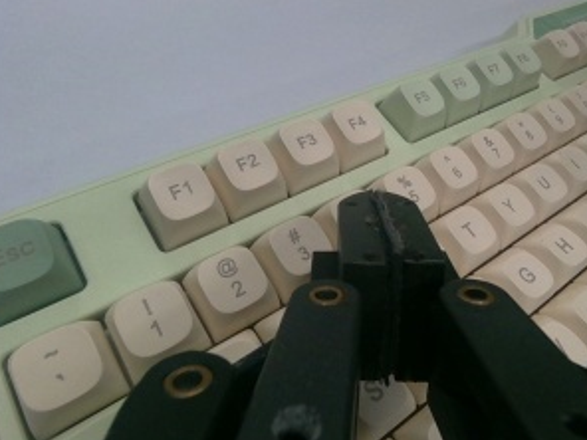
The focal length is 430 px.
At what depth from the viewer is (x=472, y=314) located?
0.213 ft

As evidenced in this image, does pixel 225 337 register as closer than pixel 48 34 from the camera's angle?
Yes

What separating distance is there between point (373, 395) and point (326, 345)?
0.039 m

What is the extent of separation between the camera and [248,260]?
0.338ft

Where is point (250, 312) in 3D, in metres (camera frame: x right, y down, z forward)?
(-0.010, 0.021, 0.100)

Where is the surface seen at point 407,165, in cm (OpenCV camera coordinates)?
(3.7, -1.8, 13.7)

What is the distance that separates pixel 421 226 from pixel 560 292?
2.63 inches

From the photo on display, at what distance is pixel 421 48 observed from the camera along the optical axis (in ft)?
0.745

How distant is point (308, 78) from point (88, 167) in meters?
0.102

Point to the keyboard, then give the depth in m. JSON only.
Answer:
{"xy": [207, 183], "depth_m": 0.111}

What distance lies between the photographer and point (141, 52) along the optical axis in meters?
0.198

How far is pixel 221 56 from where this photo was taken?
0.203 m

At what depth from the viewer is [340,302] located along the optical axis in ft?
0.229

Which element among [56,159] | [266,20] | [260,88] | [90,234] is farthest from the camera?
[266,20]

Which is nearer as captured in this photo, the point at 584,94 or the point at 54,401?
the point at 54,401

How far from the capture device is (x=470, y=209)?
0.407 feet

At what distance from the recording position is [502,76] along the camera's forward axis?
0.155 metres

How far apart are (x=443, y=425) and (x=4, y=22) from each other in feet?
0.760
